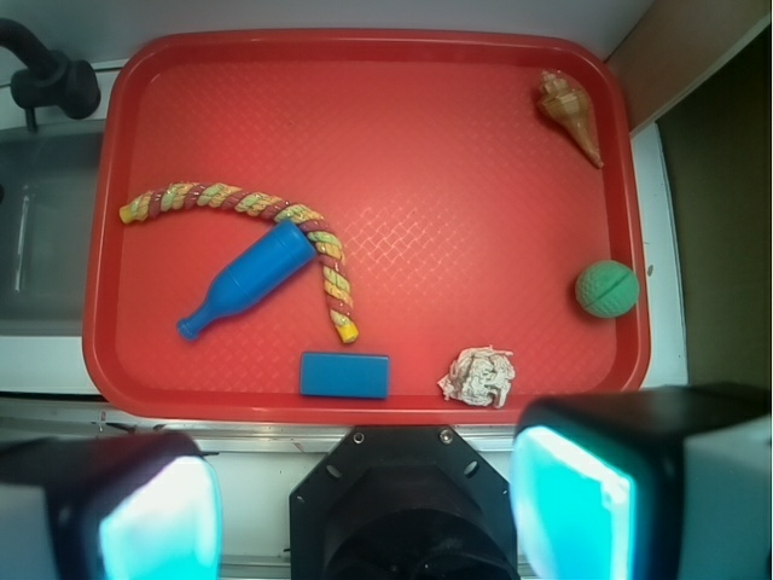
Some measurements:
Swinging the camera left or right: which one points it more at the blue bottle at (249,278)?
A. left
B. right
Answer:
A. left
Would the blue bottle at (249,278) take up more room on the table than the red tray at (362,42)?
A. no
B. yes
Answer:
A. no
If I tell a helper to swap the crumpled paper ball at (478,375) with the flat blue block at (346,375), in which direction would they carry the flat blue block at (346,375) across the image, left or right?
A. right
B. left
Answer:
A. right
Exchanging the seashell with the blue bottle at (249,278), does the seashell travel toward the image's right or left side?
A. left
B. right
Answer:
A. left
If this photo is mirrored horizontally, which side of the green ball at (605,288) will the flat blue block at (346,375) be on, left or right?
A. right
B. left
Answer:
A. right
